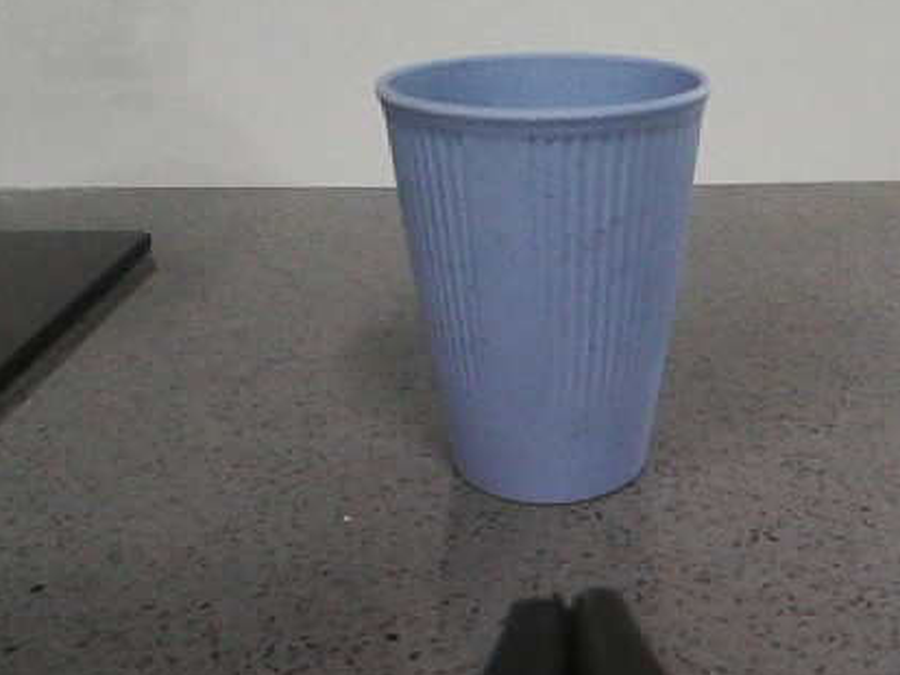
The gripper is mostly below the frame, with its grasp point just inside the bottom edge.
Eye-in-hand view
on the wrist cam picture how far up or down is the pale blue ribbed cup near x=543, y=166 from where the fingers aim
1.3 inches up
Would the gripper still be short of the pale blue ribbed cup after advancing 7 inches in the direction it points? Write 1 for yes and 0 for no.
0
